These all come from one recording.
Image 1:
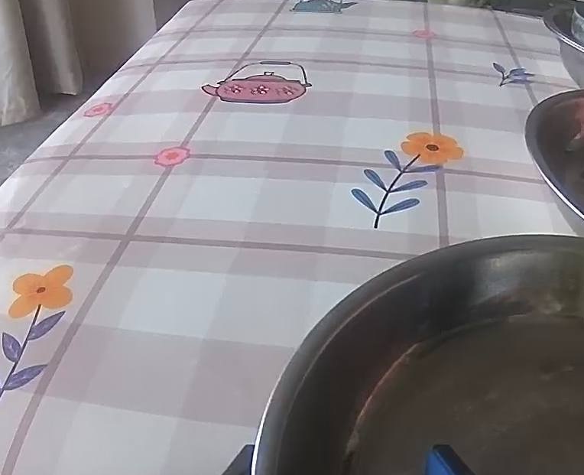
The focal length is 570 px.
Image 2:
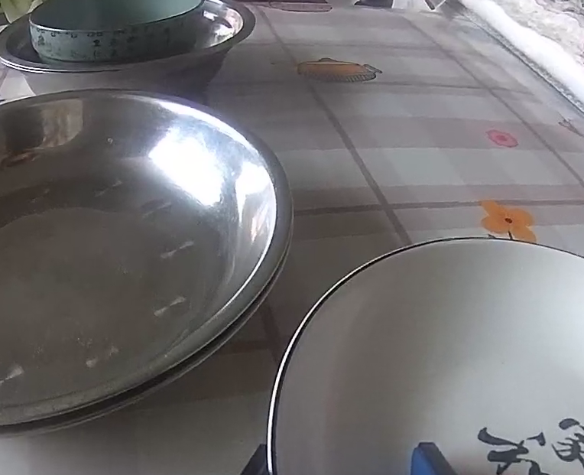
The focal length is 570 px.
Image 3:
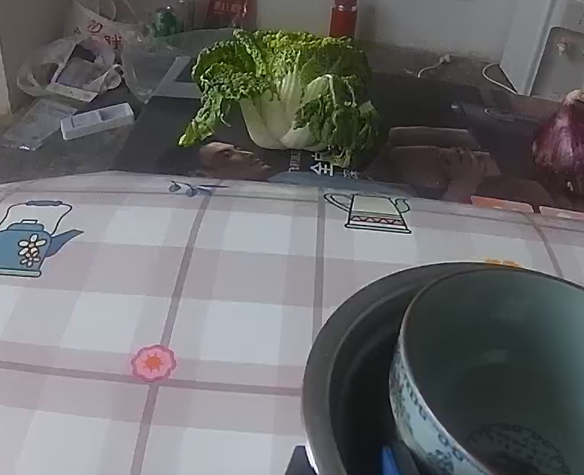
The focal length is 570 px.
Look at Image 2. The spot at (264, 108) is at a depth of 358 mm.
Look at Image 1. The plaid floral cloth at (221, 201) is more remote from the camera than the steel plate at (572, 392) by 122 mm.
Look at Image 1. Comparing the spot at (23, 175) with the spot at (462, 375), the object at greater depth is the spot at (23, 175).
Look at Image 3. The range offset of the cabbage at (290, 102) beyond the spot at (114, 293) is 167 mm.
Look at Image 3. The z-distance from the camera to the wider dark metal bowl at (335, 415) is 148 mm.
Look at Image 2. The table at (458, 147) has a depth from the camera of 344 mm.
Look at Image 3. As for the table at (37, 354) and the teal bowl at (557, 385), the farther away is the table.
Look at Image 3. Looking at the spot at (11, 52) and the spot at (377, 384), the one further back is the spot at (11, 52).
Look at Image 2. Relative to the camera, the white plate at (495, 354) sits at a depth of 184 mm.
